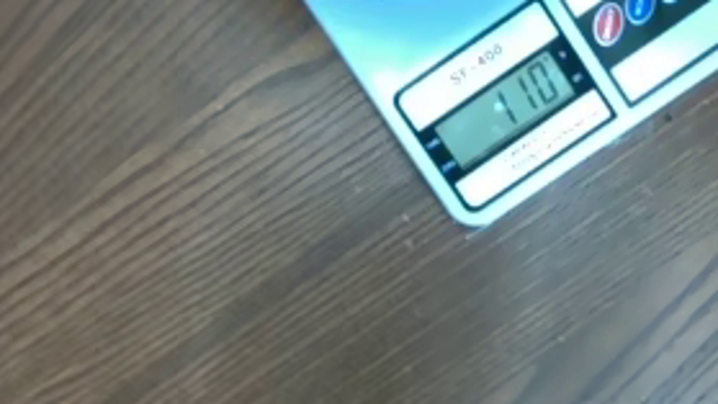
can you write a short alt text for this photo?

a slightly blurry view of the corner of a digital kitchen scale on a dark wood-grain surface.

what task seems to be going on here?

probably weighing something

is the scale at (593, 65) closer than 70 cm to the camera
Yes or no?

Yes

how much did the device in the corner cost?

i can't tell its price from the photo.

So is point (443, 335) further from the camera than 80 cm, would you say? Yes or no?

No

